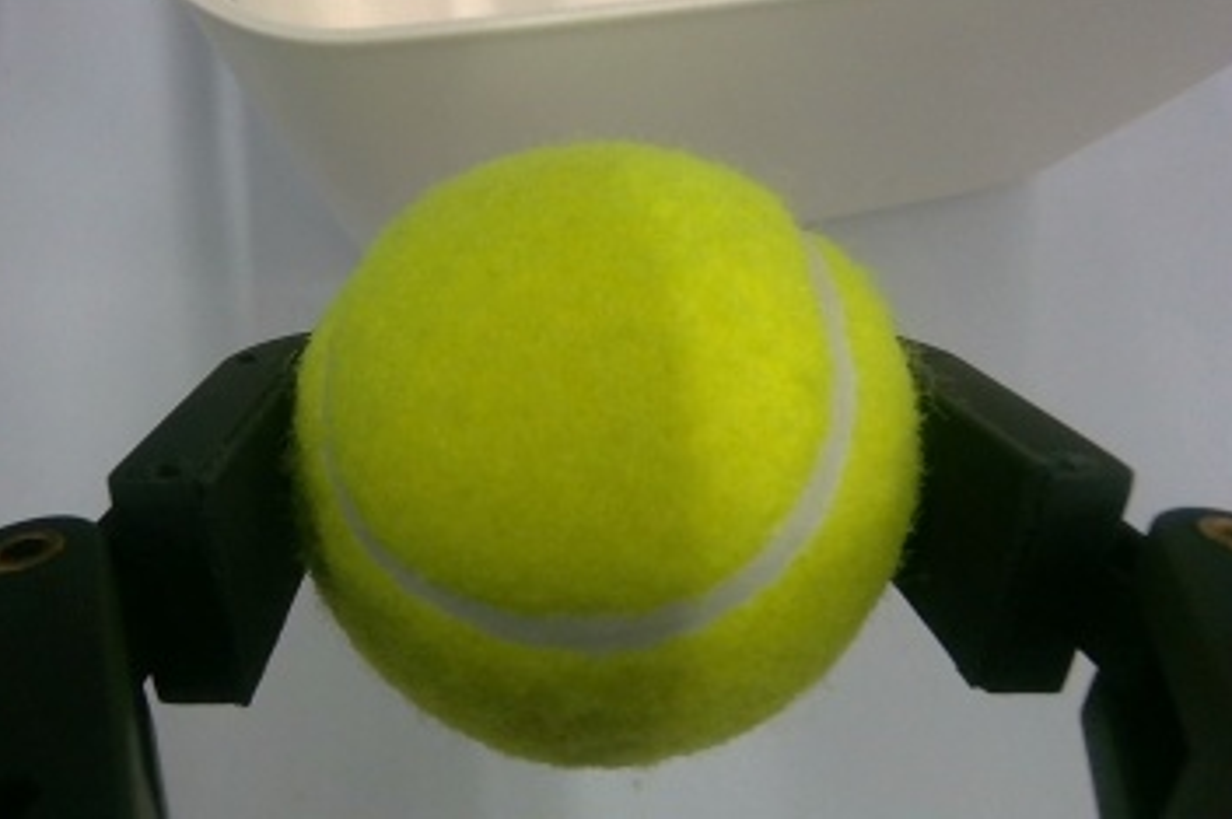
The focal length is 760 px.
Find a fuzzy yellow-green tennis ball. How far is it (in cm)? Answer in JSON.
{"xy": [607, 442], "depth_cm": 6.8}
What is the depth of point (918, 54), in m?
0.137
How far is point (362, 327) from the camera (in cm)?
7.7
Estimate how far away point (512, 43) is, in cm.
11.1
